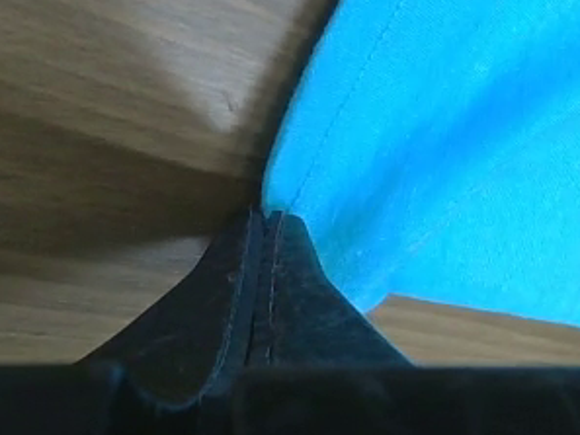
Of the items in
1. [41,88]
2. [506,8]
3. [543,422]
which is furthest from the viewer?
[506,8]

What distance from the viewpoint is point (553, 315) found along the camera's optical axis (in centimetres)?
22.5

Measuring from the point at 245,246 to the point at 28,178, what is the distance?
0.040 m

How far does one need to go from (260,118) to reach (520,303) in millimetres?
107

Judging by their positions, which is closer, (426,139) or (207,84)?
(207,84)

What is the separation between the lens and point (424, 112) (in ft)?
0.527

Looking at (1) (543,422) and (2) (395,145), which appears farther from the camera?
(2) (395,145)

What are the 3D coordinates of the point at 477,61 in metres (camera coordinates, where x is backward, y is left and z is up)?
(-0.160, -0.040, 0.033)

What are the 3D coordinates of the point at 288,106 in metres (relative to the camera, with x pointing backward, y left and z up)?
(-0.146, 0.000, 0.021)

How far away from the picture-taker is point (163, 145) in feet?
0.452

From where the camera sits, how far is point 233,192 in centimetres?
15.1

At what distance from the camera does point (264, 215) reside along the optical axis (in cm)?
14.3

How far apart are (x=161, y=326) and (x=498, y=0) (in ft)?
0.338

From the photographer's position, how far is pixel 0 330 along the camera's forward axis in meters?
0.143

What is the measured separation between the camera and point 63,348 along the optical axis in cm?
15.2

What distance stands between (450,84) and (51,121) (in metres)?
0.082

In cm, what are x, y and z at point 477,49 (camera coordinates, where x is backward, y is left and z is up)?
(-15.8, -4.0, 3.5)

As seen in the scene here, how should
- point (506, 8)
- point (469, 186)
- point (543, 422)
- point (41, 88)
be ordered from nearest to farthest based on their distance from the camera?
point (543, 422) → point (41, 88) → point (506, 8) → point (469, 186)

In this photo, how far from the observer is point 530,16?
0.160 meters

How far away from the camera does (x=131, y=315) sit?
156mm

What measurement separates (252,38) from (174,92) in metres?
0.017

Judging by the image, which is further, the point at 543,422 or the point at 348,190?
the point at 348,190
